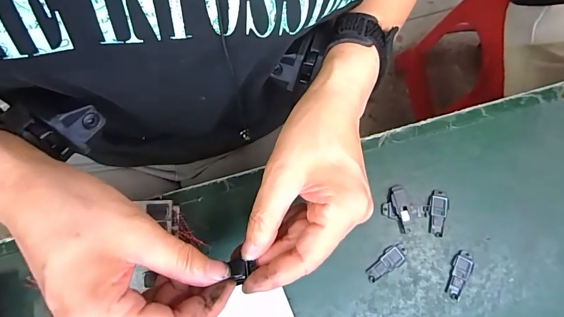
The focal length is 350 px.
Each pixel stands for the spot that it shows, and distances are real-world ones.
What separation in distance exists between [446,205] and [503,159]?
0.077 m

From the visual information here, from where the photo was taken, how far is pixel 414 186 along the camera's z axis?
0.313m

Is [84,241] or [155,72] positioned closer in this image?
[84,241]

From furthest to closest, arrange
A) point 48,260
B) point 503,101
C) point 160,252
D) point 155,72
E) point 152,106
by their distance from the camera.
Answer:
point 503,101 > point 152,106 > point 155,72 > point 160,252 > point 48,260

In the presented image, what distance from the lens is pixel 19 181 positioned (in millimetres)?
179

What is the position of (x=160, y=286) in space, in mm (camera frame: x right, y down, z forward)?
(-79, 83, 229)

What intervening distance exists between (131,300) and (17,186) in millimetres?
82

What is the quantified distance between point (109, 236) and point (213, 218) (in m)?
0.128

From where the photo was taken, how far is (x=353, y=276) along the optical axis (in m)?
0.299

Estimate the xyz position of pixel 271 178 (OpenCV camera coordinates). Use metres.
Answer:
(-0.006, 0.012, 0.217)

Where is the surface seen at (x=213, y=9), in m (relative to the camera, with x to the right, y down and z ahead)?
(-0.039, -0.084, 0.198)

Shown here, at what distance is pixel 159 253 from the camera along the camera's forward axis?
19.7cm

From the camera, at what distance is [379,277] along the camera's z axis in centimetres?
29.7

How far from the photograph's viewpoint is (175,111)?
0.275 m

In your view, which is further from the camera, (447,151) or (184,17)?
(447,151)

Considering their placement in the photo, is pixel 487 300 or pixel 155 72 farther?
pixel 487 300

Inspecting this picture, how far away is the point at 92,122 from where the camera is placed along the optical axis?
0.774 ft

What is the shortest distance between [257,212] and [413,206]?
0.157 meters

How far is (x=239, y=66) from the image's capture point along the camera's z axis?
23.3cm

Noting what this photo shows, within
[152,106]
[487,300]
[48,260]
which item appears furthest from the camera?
[487,300]

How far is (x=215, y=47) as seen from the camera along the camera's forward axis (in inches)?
8.50

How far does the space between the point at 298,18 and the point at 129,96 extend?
0.412 feet

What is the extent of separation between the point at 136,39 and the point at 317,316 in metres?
0.244
